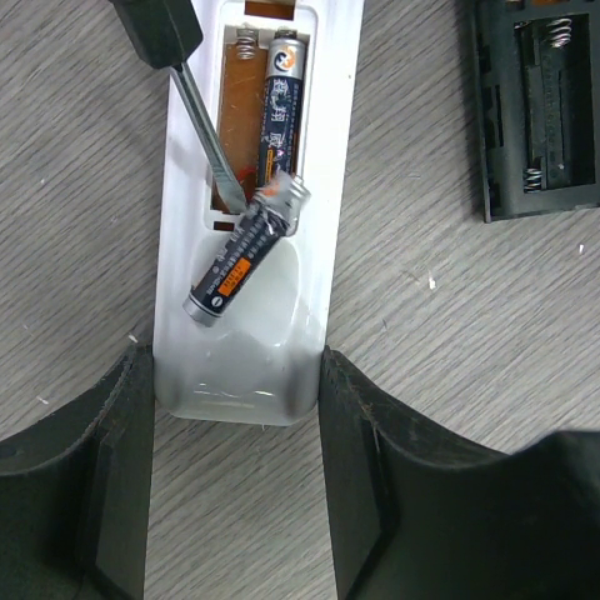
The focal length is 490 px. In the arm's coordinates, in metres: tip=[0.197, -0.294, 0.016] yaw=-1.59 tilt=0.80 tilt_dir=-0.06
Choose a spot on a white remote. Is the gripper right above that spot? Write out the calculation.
White remote: at (334, 188)
Going straight down, the gripper lands at: (240, 362)
Offset right in the picture ≈ 0.025 m
Offset up in the picture ≈ 0.050 m
Picture right, in the arm's axes = (cos(yaw), sin(yaw)) = (cos(-1.59), sin(-1.59)) = (-0.019, -1.000)
Picture up, in the arm's axes = (-sin(yaw), cos(yaw)) = (1.000, -0.019)
Move = offset right × picture right + offset up × picture up = 0.025 × (-0.019, -1.000) + 0.050 × (1.000, -0.019) = (0.050, -0.026) m
Target = tip + move = (0.197, -0.294) + (0.050, -0.026) = (0.247, -0.320) m
Distance to move = √(0.050² + (-0.026)²) = 0.056 m
Lined up (within 0.02 m)? 0.056 ≥ 0.02, so no
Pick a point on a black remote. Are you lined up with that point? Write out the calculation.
Black remote: at (544, 106)
Going straight down, the gripper lands at: (240, 362)
Offset right in the picture ≈ 0.088 m
Offset up in the picture ≈ 0.076 m
Picture right, in the arm's axes = (cos(yaw), sin(yaw)) = (cos(-1.59), sin(-1.59)) = (-0.019, -1.000)
Picture up, in the arm's axes = (-sin(yaw), cos(yaw)) = (1.000, -0.019)
Move = offset right × picture right + offset up × picture up = 0.088 × (-0.019, -1.000) + 0.076 × (1.000, -0.019) = (0.074, -0.089) m
Target = tip + move = (0.197, -0.294) + (0.074, -0.089) = (0.271, -0.383) m
Distance to move = √(0.074² + (-0.089)²) = 0.116 m
Lined up (within 0.02 m)? 0.116 ≥ 0.02, so no
